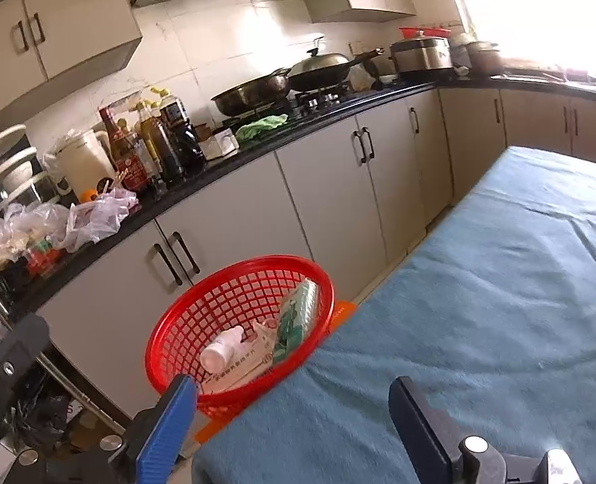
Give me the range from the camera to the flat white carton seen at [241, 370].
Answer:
0.309 m
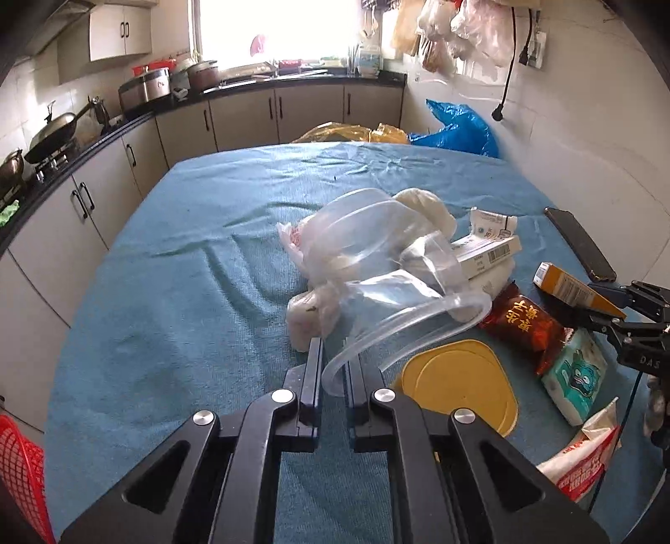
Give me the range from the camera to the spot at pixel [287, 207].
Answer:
0.269 m
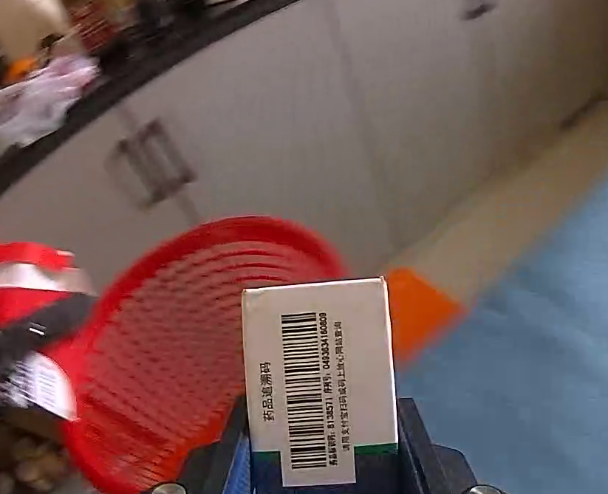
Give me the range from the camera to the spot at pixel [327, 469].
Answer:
0.089 m
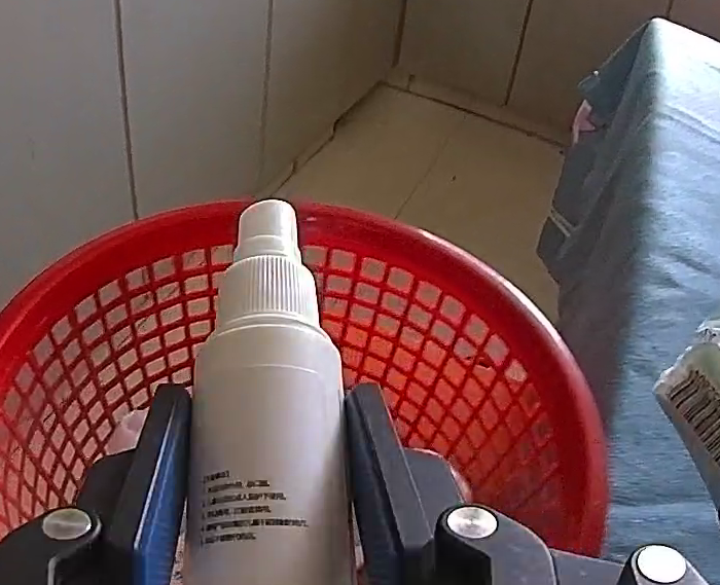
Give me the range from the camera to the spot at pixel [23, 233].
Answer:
0.701 m
